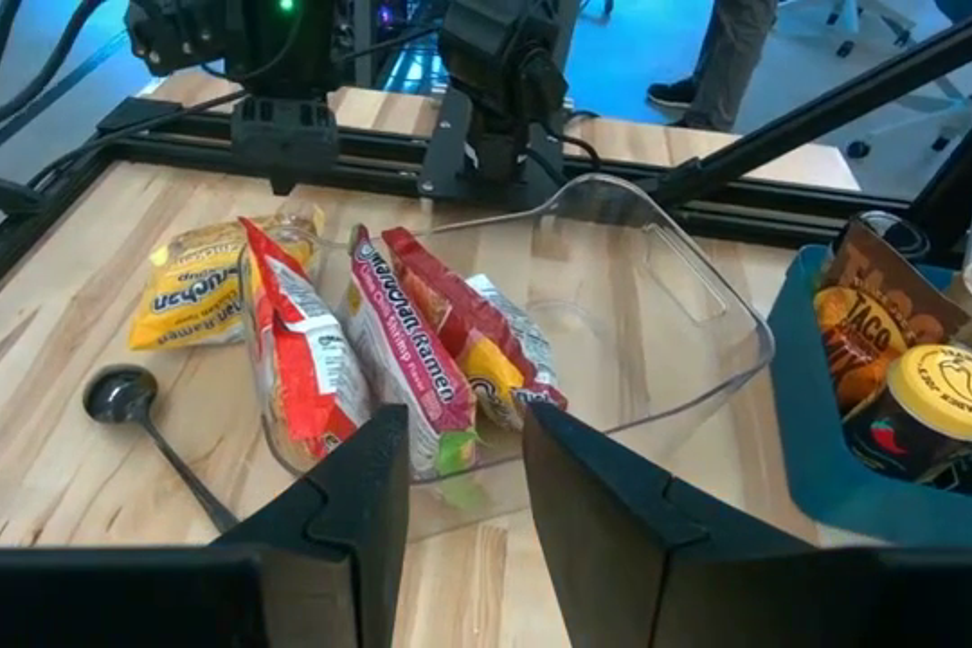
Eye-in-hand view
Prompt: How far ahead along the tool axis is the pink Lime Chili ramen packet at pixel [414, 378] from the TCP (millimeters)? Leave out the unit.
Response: 147

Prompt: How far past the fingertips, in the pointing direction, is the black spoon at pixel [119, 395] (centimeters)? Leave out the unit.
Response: 23.2

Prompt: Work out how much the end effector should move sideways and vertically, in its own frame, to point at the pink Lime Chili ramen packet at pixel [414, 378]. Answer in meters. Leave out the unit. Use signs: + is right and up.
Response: [-0.014, -0.057]

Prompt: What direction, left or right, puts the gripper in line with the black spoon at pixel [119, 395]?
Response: left

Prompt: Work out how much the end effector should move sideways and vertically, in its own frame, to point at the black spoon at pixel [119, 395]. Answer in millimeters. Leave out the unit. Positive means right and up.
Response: [-201, -108]

